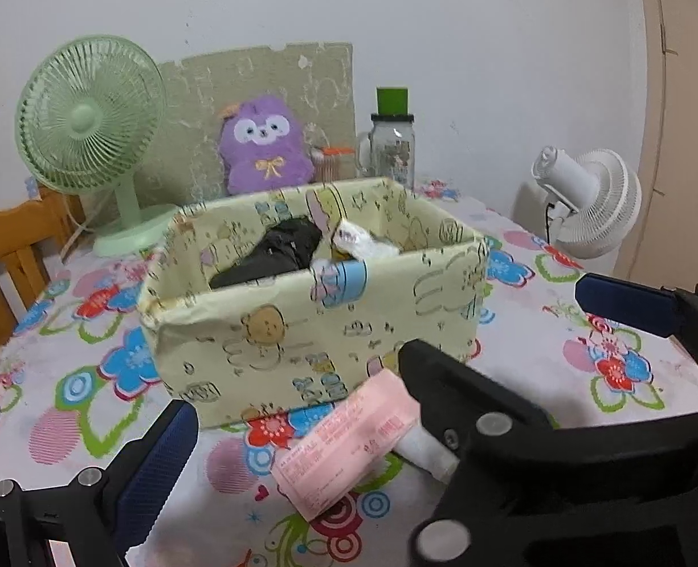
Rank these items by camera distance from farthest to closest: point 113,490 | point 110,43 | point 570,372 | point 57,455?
point 110,43
point 570,372
point 57,455
point 113,490

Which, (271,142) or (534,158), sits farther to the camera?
(534,158)

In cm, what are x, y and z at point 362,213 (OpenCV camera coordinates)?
(1.2, -6.4, 31.4)

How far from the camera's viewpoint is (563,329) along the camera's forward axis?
0.271m

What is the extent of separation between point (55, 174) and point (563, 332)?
1.972ft

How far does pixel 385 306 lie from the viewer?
18.2 centimetres

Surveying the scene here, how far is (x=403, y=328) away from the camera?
19.5 centimetres

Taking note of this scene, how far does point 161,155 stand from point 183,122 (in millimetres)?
74

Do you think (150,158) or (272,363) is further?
(150,158)

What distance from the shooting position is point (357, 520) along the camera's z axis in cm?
14.9

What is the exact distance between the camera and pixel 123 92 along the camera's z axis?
0.318 meters

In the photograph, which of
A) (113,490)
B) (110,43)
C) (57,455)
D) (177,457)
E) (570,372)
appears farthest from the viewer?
(110,43)

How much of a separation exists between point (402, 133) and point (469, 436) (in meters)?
0.551

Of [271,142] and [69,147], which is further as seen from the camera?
[271,142]

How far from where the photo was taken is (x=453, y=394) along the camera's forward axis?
80mm

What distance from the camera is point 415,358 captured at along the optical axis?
96 millimetres

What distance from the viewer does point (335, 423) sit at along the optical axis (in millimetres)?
182

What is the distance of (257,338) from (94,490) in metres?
0.113

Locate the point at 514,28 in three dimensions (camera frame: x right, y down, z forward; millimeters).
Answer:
(402, -617, 606)

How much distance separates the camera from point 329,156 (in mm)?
567

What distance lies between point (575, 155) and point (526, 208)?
25.8 cm

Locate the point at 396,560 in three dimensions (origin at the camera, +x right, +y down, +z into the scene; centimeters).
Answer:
(2.5, 13.2, 12.9)

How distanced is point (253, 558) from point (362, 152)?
2.034 ft
